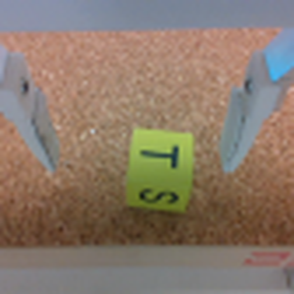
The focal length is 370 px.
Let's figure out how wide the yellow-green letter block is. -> 3.2 cm
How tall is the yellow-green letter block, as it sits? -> 3.5 cm
